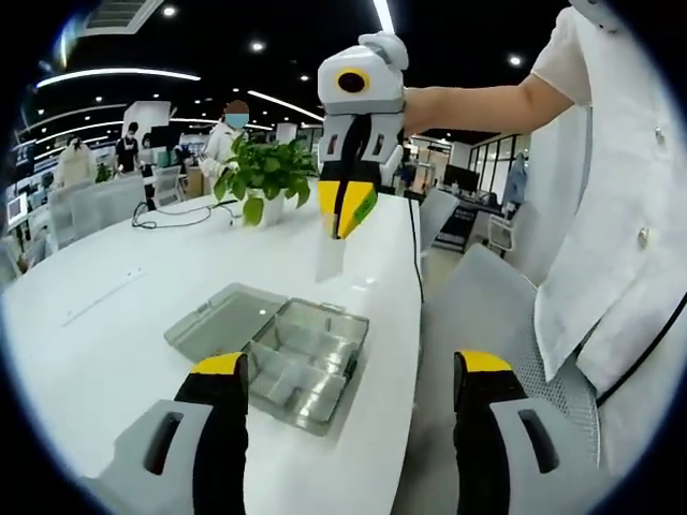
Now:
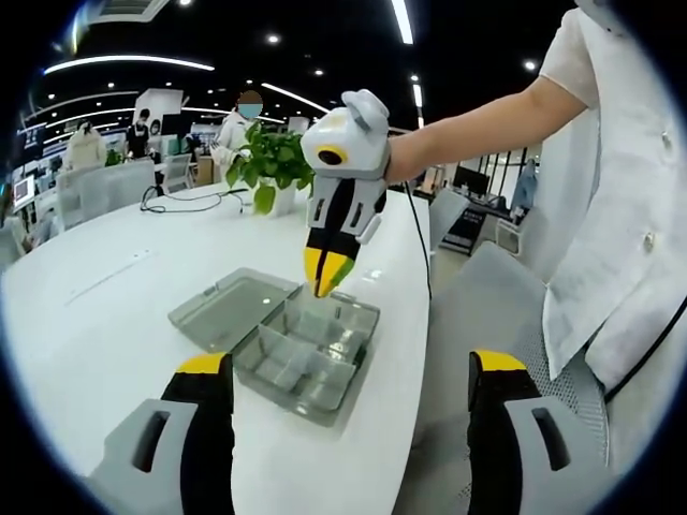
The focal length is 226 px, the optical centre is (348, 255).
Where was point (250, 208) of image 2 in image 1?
[240, 220]
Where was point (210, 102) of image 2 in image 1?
[198, 112]
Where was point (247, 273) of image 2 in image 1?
[239, 288]
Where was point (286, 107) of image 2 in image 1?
[273, 114]
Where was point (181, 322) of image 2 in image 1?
[176, 341]
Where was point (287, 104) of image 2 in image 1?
[274, 111]
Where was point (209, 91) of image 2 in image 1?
[197, 101]
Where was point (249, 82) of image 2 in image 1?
[236, 90]
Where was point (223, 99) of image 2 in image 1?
[211, 108]
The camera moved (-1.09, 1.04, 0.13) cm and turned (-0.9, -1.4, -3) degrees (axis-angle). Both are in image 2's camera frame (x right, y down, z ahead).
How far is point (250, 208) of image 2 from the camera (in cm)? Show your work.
Match in image 1: (240, 220)
Lens distortion: too large to triangulate
Depth by eye ≈ 74.1 cm
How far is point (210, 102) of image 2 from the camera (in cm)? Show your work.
Match in image 1: (198, 112)
Lens distortion: too large to triangulate
Depth by eye ≈ 367.9 cm
